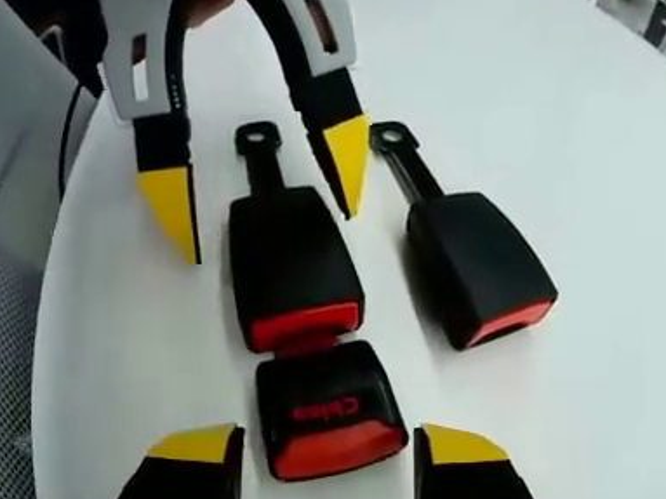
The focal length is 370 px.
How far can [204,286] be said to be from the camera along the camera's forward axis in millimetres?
176

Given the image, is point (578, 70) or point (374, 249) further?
point (578, 70)

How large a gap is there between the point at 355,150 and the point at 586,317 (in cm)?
16.0

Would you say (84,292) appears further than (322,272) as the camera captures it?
Yes

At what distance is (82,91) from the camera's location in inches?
10.34

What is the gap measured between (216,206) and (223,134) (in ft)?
0.222

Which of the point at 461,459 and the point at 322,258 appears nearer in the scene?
the point at 461,459

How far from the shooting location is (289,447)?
0.111 m

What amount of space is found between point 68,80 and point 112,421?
0.948 ft

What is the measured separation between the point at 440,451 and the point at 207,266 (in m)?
0.142

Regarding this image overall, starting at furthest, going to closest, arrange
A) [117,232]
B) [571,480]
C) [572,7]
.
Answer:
[572,7], [117,232], [571,480]

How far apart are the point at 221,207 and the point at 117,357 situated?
0.102m

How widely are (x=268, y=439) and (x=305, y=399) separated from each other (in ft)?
0.065

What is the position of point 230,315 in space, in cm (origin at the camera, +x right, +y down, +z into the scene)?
(-4.8, 3.1, 16.8)

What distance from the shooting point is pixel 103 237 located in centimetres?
19.0

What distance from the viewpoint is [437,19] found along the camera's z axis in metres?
0.405

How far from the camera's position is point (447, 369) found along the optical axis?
158 mm

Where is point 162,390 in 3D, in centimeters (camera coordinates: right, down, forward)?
(-7.6, 6.4, 14.5)

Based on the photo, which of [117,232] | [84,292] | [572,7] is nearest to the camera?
[84,292]

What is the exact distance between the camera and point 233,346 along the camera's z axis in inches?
6.27

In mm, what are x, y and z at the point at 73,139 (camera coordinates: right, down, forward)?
(-213, -91, 240)

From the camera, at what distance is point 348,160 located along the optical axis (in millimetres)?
170

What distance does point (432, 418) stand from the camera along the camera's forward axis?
0.475 ft
